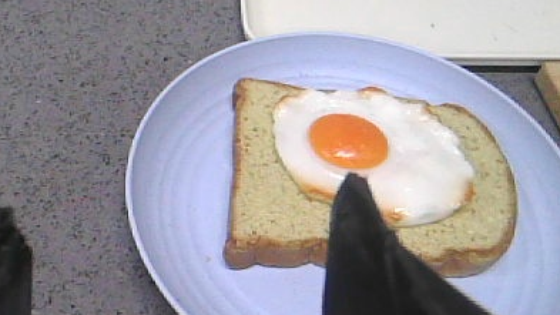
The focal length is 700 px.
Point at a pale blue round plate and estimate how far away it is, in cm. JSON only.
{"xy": [255, 314], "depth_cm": 32.3}
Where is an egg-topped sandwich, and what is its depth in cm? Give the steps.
Pixel: (433, 164)
Endpoints: (234, 173), (514, 188)
Span in pixels = sqrt((514 - 234)^2 + (188 - 173)^2) = 280 px
Actual span ≈ 14.0 cm
Depth = focal length * actual span / span in pixels = 700 * 14.0 / 280 = 35.0 cm
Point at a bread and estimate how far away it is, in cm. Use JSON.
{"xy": [278, 225], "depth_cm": 33.4}
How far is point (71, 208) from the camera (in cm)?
36.9
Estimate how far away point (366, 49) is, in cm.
42.2
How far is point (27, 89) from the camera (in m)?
0.43
